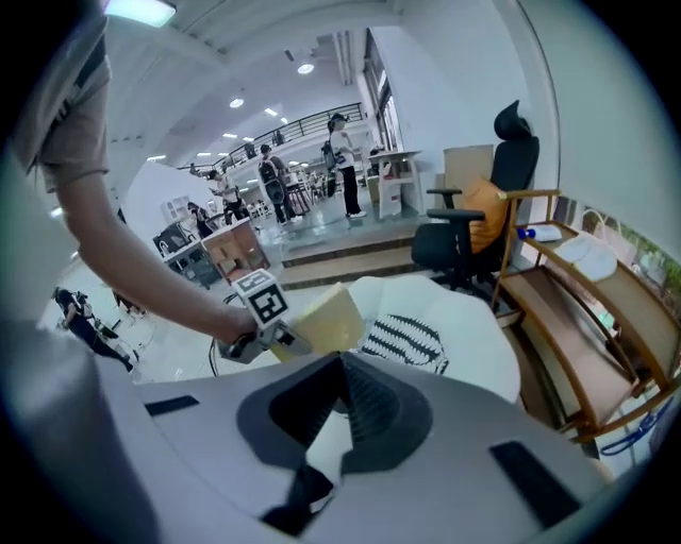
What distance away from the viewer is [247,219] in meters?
1.842

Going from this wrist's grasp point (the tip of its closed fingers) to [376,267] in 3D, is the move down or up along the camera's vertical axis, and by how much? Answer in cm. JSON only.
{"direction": "up", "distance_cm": 10.6}

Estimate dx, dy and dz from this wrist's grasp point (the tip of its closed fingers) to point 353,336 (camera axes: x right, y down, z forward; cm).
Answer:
(3.5, 11.8, 31.0)

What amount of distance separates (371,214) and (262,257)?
170.0 centimetres

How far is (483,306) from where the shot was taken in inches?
17.26

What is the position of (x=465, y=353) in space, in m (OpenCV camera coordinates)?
(0.387, 0.255, 0.405)

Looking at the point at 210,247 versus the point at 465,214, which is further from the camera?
the point at 210,247

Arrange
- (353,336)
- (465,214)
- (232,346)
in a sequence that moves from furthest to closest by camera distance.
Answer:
(465,214) > (353,336) > (232,346)

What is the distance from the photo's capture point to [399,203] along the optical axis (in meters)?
1.982

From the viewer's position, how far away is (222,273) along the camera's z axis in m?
2.017

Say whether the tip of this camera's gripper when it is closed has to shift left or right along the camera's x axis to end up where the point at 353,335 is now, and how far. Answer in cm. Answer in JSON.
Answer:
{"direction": "right", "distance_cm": 3.5}

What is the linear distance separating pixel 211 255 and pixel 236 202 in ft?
5.215

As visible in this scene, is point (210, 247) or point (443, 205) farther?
point (210, 247)

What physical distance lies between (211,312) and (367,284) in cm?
65.9

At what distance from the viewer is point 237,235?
1.696 meters

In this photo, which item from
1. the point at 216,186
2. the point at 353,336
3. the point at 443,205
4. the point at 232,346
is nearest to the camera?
the point at 232,346

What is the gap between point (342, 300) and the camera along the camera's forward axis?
1.270ft

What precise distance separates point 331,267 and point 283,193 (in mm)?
2100

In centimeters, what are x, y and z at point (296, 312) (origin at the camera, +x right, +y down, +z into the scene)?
(-40.6, 34.4, 133.0)

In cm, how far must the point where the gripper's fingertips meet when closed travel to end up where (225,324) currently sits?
22.3

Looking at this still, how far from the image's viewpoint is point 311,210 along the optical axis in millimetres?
3557

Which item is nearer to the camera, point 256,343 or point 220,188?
point 256,343

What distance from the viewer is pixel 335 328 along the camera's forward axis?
0.382m

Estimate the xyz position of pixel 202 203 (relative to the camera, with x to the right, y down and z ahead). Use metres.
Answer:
(-4.622, -2.293, 4.023)

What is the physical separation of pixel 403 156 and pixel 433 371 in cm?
207.8

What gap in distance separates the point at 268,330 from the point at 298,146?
7.155 metres

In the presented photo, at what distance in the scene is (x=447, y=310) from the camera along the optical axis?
52.0 cm
